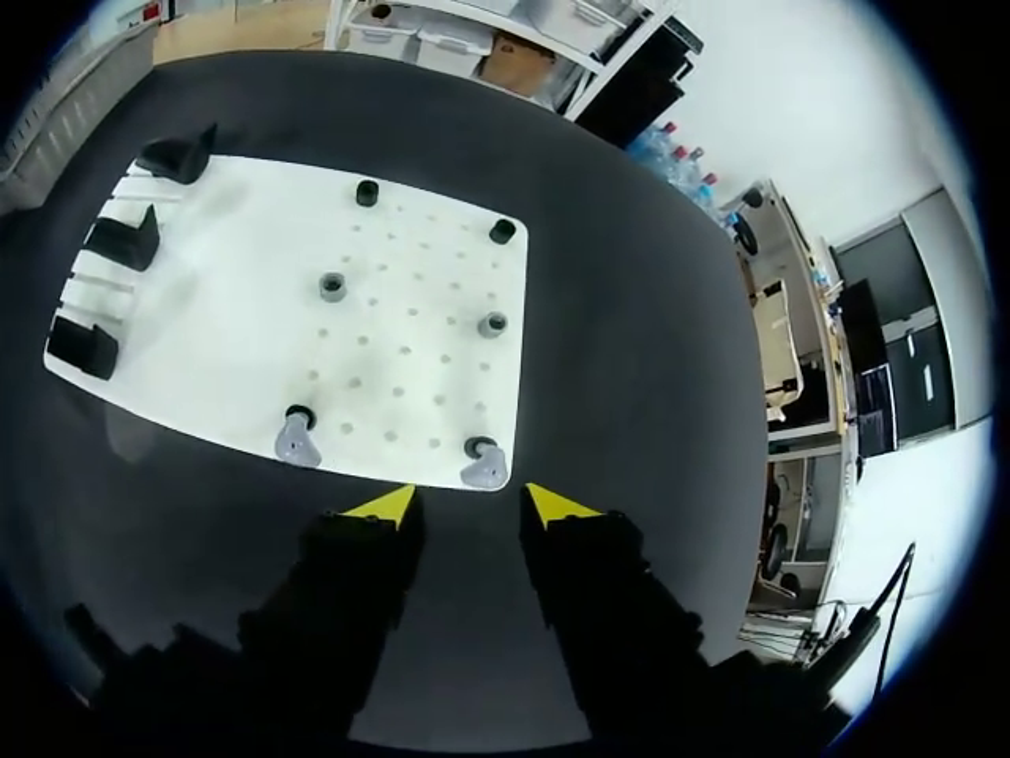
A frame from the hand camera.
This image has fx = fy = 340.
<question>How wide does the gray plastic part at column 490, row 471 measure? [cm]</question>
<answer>about 1.5 centimetres</answer>
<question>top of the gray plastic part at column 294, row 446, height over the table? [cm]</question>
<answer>about 3.9 centimetres</answer>
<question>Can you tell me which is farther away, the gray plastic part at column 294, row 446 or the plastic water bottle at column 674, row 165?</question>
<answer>the plastic water bottle</answer>
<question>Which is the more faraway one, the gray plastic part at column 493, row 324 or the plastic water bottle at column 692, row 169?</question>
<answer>the plastic water bottle</answer>
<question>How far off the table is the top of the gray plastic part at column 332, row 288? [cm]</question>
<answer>about 1.6 centimetres</answer>
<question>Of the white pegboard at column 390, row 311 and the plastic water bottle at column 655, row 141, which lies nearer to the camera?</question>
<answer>the white pegboard</answer>
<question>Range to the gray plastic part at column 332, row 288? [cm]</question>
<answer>about 13.6 centimetres</answer>
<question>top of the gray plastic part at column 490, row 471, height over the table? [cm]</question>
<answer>about 3.9 centimetres</answer>
